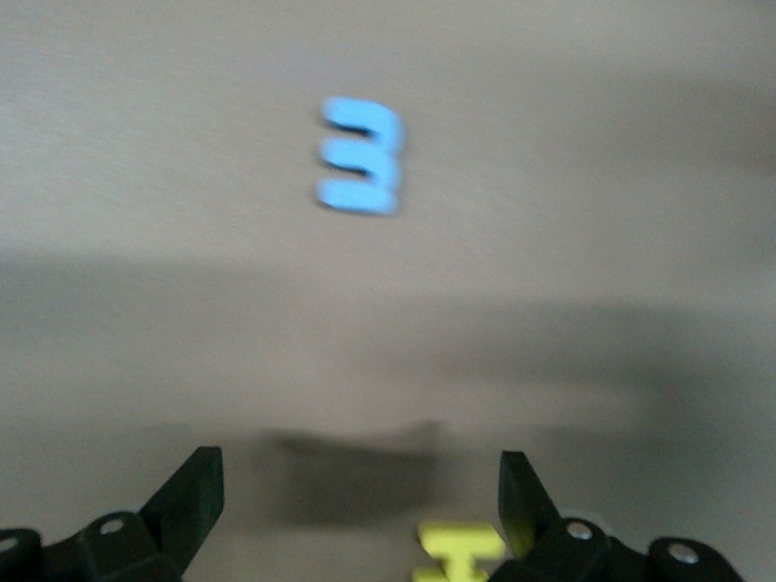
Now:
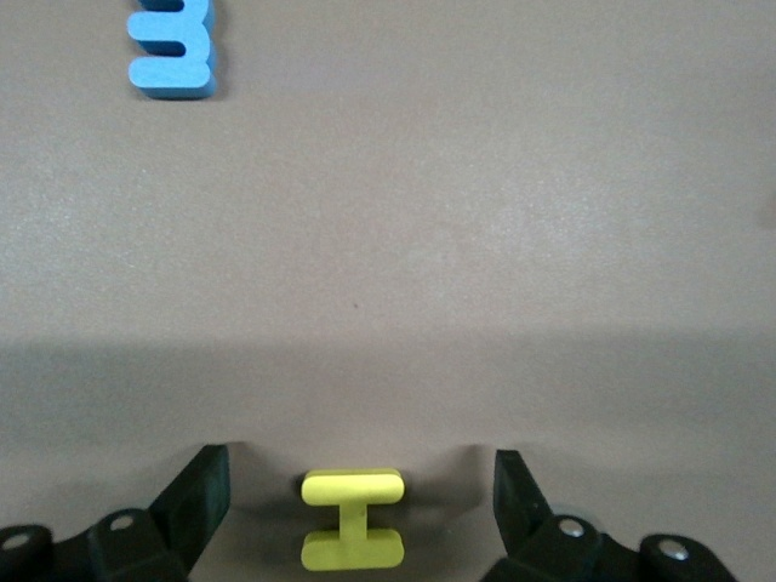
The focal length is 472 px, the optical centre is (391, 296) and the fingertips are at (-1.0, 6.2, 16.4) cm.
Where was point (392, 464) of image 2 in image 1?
[488, 521]
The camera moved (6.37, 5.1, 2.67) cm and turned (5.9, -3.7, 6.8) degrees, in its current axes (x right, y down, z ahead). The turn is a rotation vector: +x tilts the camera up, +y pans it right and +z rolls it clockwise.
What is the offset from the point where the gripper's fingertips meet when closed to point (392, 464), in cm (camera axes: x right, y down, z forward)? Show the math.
Match in image 1: (488, 521)
Lens distortion: small
Without the rotation = (488, 521) rotated by (-5.9, 3.7, -6.8) degrees = (558, 572)
Shift in x = 558 − 392 = 166 px
Pixels from centre = 558 − 391 = 167 px
Depth = (focal length × move right − pixels from centre × move ahead) ÷ shift = (472 × 6.37 − 167 × 2.67) ÷ 166 = (3006.64 − 445.89) ÷ 166 = 2560.75 ÷ 166 = 15.4 cm
Right of the camera = (x − centre x) × depth ÷ focal length = (392 − 391) × 15.4 ÷ 472 = 0.0 cm
Down from the camera = (y − centre y) × depth ÷ focal length = (464 − 296) × 15.4 ÷ 472 = 5.5 cm
From the fingertips = (right, down, depth) − fingertips = (0.0, 5.5, 15.4) − (-1.0, 6.2, 16.4) = (1.0, -0.7, -1.0) cm
Between the fingers? yes
